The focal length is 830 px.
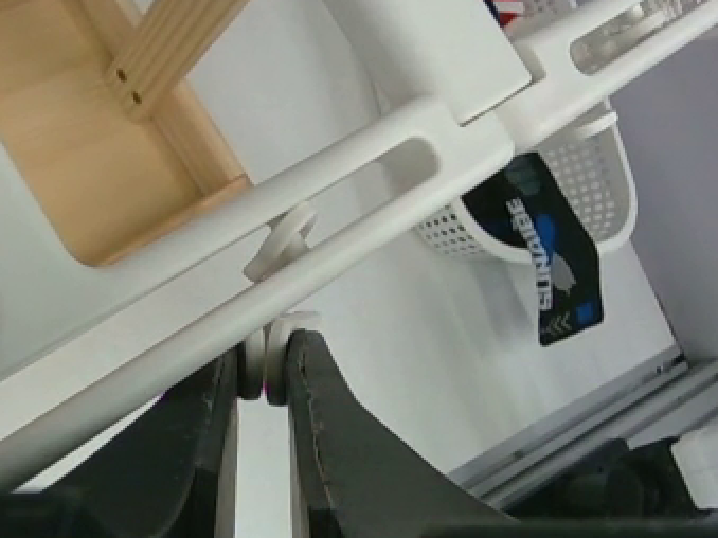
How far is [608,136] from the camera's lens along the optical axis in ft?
2.76

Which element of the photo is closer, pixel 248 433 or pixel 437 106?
pixel 437 106

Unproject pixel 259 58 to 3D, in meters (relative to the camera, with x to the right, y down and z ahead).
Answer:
(-0.089, -0.187, 0.724)

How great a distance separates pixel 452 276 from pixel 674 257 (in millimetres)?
341

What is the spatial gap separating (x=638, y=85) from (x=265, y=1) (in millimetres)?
451

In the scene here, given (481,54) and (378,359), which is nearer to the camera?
(481,54)

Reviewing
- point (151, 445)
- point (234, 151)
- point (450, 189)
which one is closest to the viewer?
point (151, 445)

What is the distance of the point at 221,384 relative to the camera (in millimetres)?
116

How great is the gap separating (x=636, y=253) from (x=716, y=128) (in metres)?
0.17

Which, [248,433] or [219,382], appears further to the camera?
[248,433]

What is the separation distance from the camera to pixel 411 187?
5.41 inches

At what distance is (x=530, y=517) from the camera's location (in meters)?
0.03

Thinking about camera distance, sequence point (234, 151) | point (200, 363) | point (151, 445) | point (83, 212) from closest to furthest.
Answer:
point (151, 445)
point (200, 363)
point (83, 212)
point (234, 151)

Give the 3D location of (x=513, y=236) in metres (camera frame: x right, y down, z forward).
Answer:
(0.133, -0.029, 0.747)

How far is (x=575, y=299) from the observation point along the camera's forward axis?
737mm

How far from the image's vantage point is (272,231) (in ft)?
0.42

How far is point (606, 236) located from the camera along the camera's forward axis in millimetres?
801

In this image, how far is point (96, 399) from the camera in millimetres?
108

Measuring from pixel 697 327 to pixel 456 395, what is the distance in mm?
390

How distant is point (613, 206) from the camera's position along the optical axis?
0.83 meters

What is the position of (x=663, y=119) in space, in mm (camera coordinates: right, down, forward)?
(332, -165, 948)

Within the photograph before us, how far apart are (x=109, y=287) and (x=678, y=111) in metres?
0.93

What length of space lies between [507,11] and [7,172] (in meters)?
0.84
